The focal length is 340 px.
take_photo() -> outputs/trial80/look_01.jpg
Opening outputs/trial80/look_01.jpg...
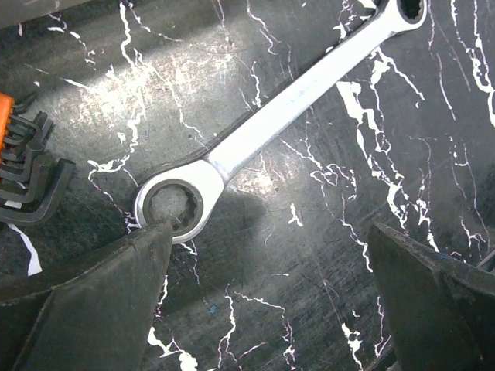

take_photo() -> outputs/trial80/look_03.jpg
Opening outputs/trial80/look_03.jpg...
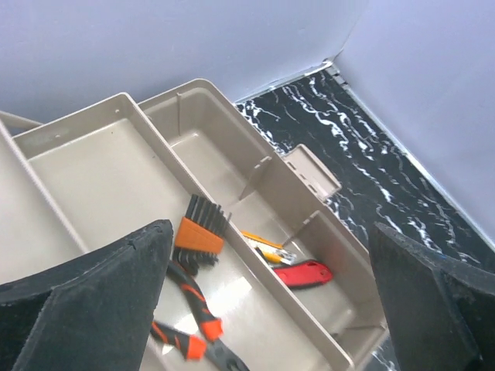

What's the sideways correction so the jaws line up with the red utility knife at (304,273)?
0.047 m to the right.
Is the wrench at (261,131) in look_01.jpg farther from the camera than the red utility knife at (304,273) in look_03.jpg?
No.
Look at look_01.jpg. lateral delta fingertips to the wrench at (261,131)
0.004 m to the left.
